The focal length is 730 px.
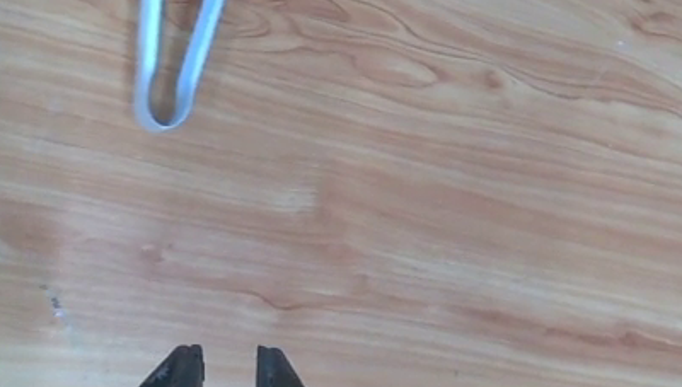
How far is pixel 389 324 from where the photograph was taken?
0.338 m

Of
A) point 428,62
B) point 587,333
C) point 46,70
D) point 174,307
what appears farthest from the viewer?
point 587,333

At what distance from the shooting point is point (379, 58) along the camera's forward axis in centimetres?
33.8

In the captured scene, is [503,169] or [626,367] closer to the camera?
[503,169]

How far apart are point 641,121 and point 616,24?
0.052 metres

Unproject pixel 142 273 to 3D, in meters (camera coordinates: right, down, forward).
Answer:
(-0.080, 0.032, 0.286)

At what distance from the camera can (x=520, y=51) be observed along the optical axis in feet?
1.227

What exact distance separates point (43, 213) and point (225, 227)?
74mm

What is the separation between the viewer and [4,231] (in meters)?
0.262

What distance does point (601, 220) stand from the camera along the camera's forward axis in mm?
397

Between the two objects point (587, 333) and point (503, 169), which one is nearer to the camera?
point (503, 169)

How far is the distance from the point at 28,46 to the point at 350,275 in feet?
0.535

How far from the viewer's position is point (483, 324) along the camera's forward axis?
1.190 feet

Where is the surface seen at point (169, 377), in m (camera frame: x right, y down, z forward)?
(-0.029, 0.031, 0.121)

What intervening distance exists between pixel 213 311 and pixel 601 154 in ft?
0.722

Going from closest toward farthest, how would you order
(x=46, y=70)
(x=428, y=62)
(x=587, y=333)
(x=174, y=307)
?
(x=46, y=70)
(x=174, y=307)
(x=428, y=62)
(x=587, y=333)

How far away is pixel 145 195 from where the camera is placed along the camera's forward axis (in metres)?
0.288

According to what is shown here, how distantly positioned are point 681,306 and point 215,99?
28.7 centimetres

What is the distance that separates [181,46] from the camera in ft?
0.971

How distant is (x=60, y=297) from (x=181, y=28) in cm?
11.7

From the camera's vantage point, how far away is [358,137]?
0.332 m

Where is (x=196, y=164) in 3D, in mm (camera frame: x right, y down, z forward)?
(-59, -12, 298)

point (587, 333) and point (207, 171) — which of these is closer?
point (207, 171)
